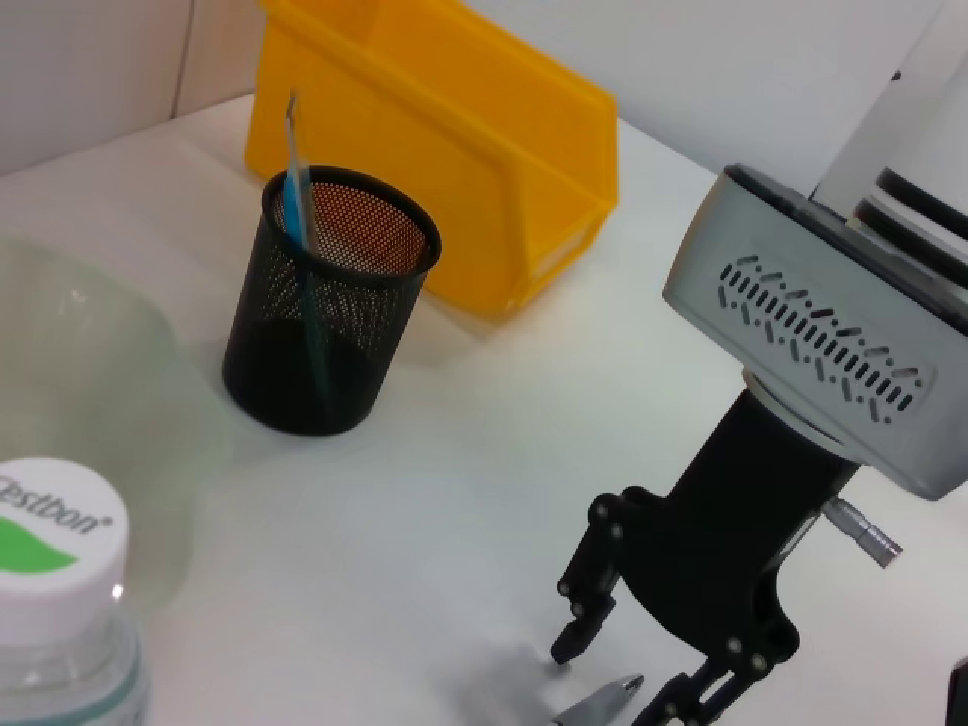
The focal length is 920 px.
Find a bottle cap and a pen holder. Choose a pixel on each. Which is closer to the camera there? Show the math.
Bottle cap: at (53, 530), depth ≈ 18.9 cm
Pen holder: at (325, 303), depth ≈ 39.9 cm
Depths: 18.9 < 39.9
Answer: bottle cap
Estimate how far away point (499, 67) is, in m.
0.610
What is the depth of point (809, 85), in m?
0.835
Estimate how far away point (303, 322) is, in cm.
40.7
